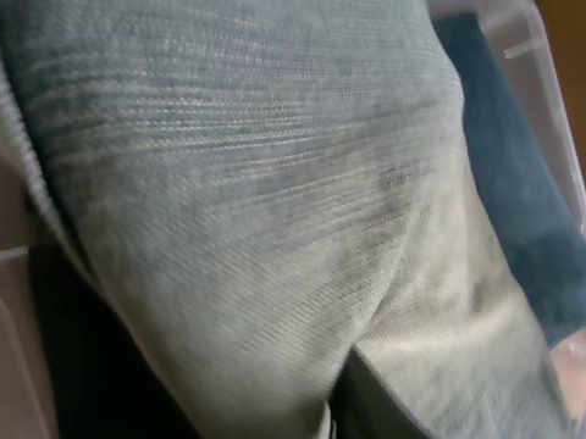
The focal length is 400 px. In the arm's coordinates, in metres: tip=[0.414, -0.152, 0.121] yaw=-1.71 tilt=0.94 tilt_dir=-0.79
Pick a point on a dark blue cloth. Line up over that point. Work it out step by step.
Dark blue cloth: pixel (559, 273)
Where the gripper would land: (222, 351)
Gap right in the image: about 0.214 m
Gap up in the image: about 0.037 m
Image right, in the arm's axes = (cos(yaw), sin(yaw)) = (cos(-1.71), sin(-1.71)) = (-0.139, -0.990)
Image up, in the arm's axes = (-sin(yaw), cos(yaw)) = (0.990, -0.139)
Move = gap right * image right + gap up * image up = 0.214 * (-0.139, -0.990) + 0.037 * (0.990, -0.139) = (0.007, -0.217) m
Target = tip + move = (0.414, -0.152) + (0.007, -0.217) = (0.421, -0.369) m
Distance to move = sqrt(0.007^2 + (-0.217)^2) = 0.217 m
Lined up already (within 0.02 m)? 0.217 >= 0.02, so no
